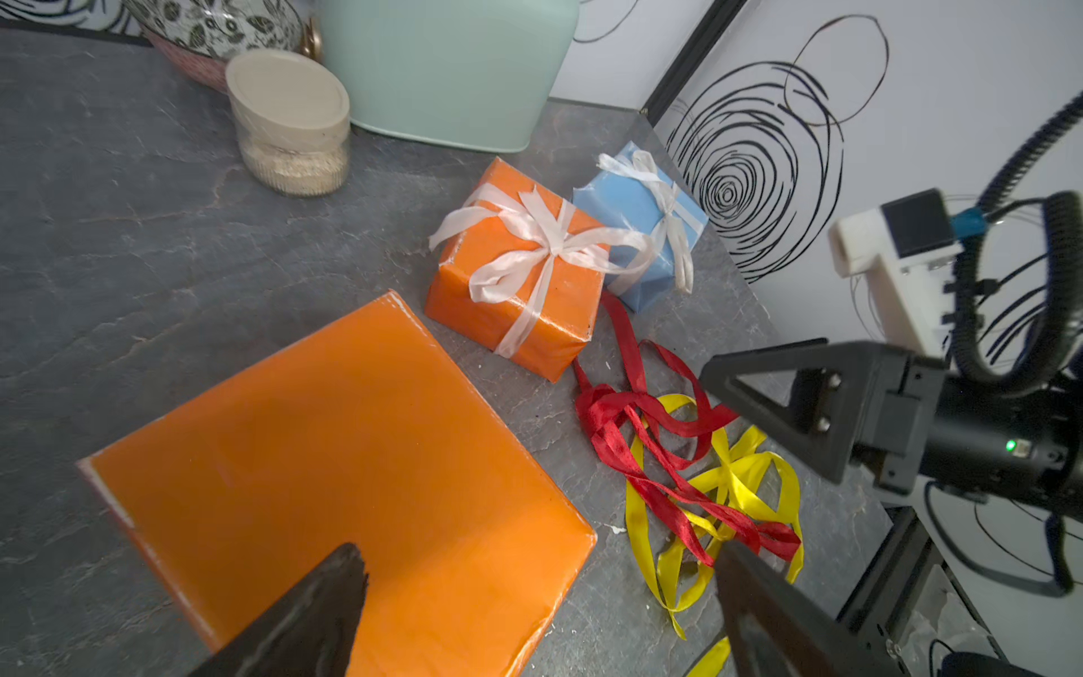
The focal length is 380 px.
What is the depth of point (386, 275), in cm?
33.9
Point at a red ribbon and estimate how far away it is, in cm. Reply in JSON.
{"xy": [607, 407], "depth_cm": 36.0}
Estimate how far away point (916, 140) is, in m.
0.461
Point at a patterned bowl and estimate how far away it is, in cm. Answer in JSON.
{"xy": [201, 31], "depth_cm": 33.8}
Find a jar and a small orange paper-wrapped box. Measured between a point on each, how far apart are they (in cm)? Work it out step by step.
Jar: pixel (287, 97), depth: about 28.0 cm
Small orange paper-wrapped box: pixel (524, 262), depth: about 30.4 cm
Gap in the image plane: about 20.7 cm
Depth gap = 30.4 - 28.0 = 2.4 cm
Total distance = sqrt(gap in the image plane^2 + depth gap^2) = sqrt(20.7^2 + 2.4^2) = 20.8 cm
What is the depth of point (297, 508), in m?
0.158
